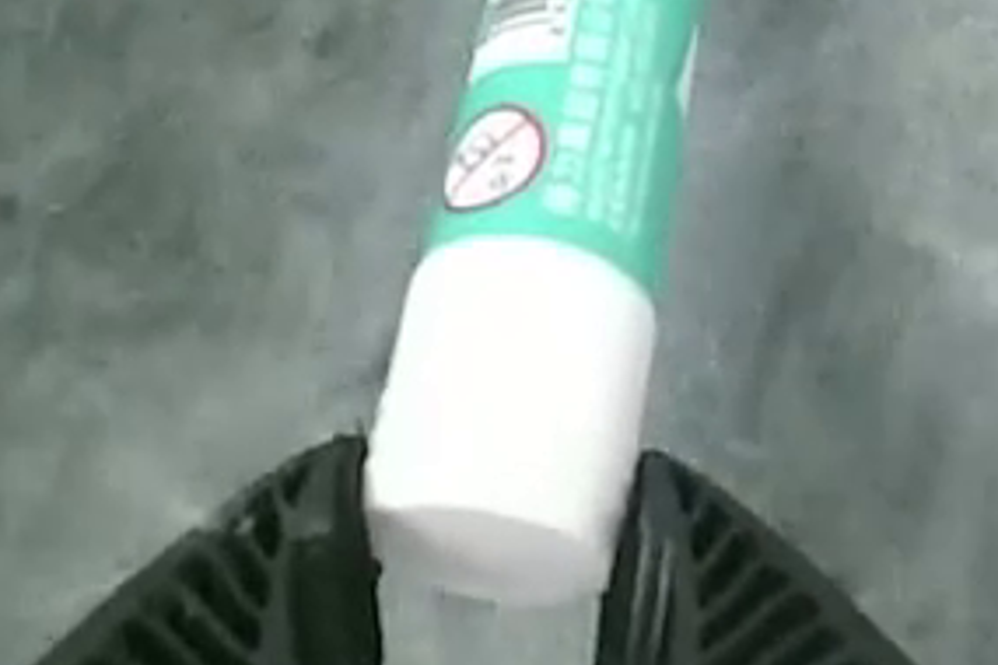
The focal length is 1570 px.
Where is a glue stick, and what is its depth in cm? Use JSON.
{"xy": [506, 432], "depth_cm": 12.9}
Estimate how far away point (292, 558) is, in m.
0.12
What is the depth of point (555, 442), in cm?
12.9
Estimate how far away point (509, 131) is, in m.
0.15
